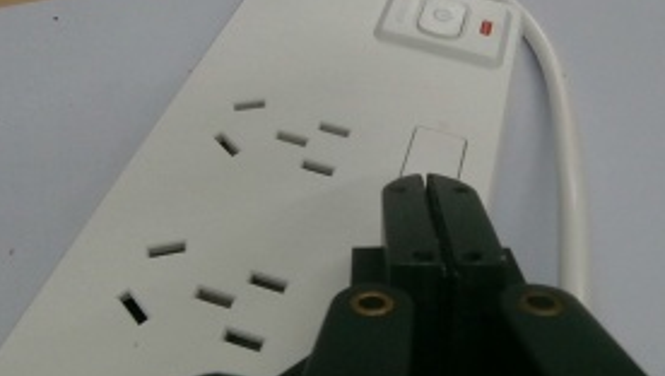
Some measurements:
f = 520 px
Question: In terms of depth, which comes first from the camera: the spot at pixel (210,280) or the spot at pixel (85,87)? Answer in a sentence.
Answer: The spot at pixel (210,280) and the spot at pixel (85,87) differ in depth, and the closer of them is the spot at pixel (210,280).

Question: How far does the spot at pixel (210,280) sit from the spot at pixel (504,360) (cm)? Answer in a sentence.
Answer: Taking depth into account, the spot at pixel (504,360) and the spot at pixel (210,280) are 6 cm apart.

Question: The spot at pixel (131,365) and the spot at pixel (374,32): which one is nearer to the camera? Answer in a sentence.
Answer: Of the spot at pixel (374,32) and the spot at pixel (131,365), the one nearer the lens is the spot at pixel (131,365).

